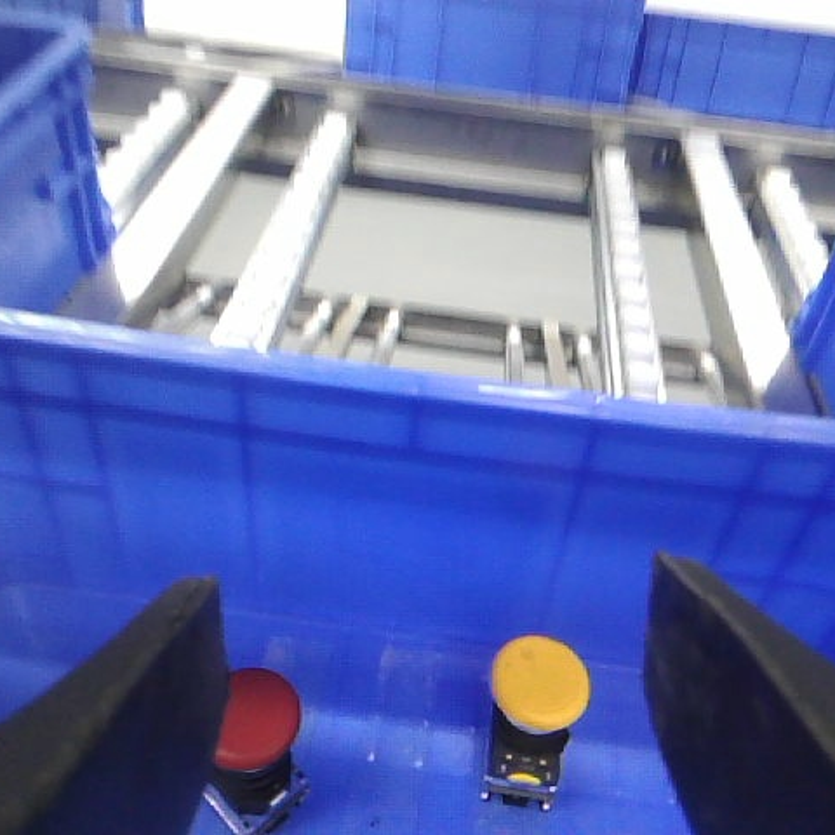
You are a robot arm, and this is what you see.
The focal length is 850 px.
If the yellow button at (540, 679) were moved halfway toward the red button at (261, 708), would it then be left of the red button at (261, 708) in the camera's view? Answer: no
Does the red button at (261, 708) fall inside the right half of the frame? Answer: no
